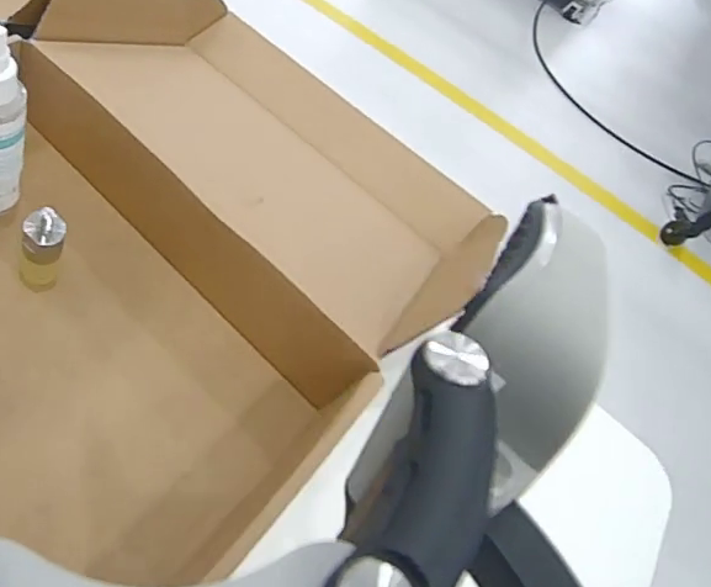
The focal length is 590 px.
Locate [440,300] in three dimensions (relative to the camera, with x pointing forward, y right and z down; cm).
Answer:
(39.0, 4.9, 0.3)

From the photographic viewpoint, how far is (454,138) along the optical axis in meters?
1.796

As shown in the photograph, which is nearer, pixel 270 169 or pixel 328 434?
pixel 328 434

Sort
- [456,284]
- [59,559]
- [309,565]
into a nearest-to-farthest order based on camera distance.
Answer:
[309,565] < [59,559] < [456,284]

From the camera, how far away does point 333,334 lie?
35.1 cm

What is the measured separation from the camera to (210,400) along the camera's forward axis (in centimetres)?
36.0

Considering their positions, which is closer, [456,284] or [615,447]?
[456,284]

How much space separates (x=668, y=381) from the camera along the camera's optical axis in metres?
1.611

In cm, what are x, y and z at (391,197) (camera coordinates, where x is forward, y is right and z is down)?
(53.0, 2.9, -8.2)

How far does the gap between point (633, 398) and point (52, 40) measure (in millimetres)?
1466

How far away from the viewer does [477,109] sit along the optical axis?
196.0 cm

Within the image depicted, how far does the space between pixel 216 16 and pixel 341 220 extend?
0.856 feet

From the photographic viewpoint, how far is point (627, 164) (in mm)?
2156

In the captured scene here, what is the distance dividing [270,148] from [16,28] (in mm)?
214

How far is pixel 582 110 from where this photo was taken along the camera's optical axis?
2.262 m

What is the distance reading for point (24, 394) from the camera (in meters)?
0.305

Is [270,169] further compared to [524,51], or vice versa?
[524,51]

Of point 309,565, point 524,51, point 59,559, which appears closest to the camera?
point 309,565

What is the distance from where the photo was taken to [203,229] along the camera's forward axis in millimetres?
360

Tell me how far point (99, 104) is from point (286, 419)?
235 millimetres

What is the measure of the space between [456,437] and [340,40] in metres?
1.943

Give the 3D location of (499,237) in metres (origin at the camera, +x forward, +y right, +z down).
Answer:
(0.474, 0.103, -0.042)

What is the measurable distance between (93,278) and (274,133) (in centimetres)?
21.2
